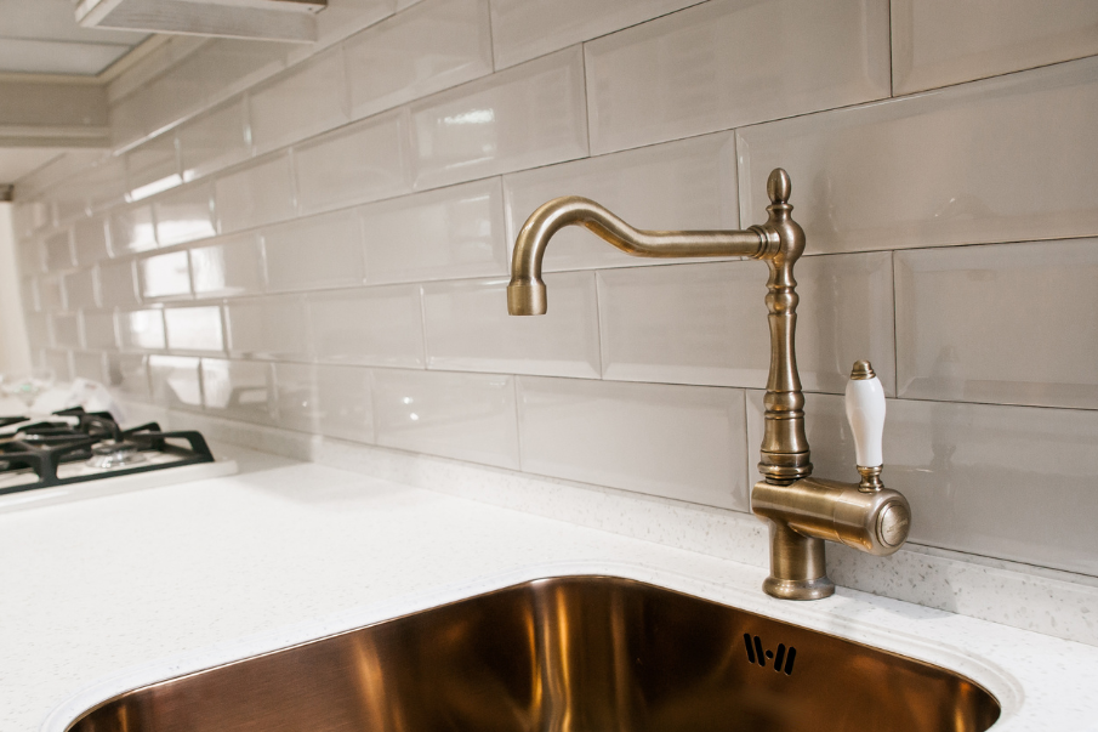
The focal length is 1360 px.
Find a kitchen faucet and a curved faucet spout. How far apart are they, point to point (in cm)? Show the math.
Kitchen faucet: pixel (785, 399), depth ~ 94.8 cm
Curved faucet spout: pixel (613, 236), depth ~ 88.0 cm
Offset in the image plane ~ 16.4 cm
Depth offset = 94.8 - 88.0 = 6.8 cm
Distance = sqrt(offset in the image plane**2 + depth offset**2) = sqrt(16.4**2 + 6.8**2) = 17.8 cm
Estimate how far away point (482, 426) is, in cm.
138.5
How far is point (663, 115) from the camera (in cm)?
108.0
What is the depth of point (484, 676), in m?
1.099
